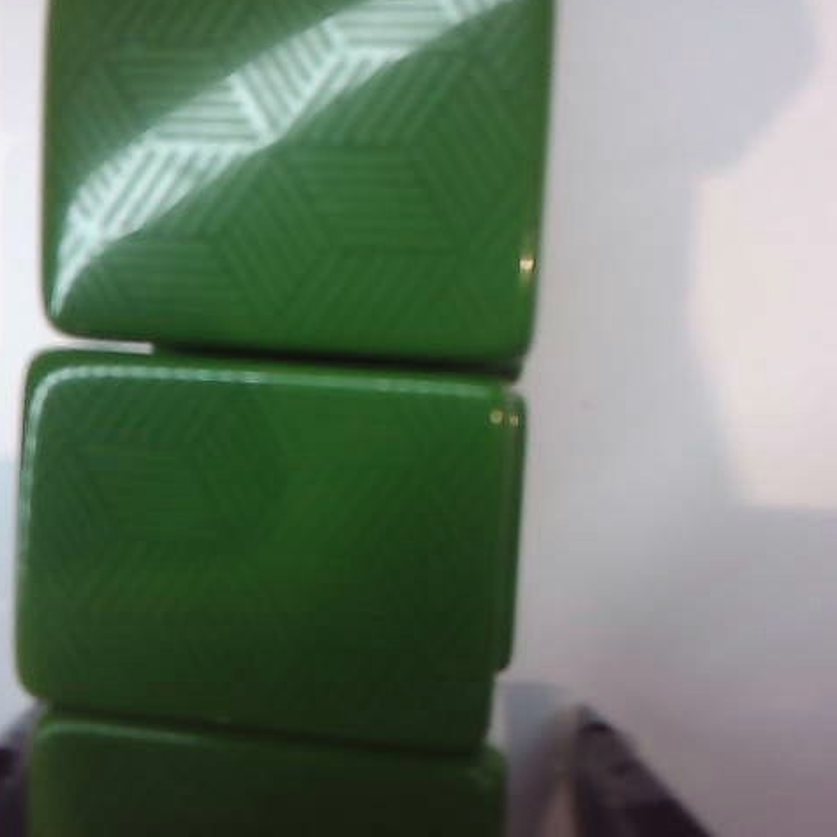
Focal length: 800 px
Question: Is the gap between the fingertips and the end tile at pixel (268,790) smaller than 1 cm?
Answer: No

